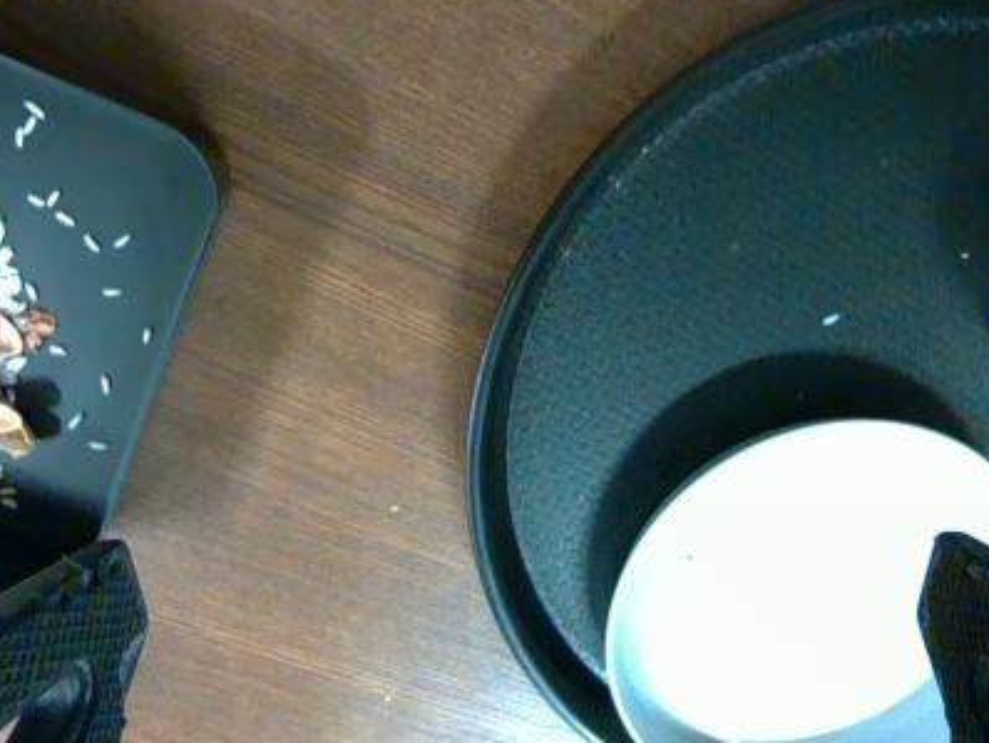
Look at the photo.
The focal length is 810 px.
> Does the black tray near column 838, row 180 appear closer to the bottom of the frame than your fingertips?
no
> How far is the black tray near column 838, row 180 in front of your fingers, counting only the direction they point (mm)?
224 mm
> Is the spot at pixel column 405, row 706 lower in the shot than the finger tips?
yes
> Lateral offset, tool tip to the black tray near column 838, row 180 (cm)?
11.3 cm to the right
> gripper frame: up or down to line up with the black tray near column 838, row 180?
down
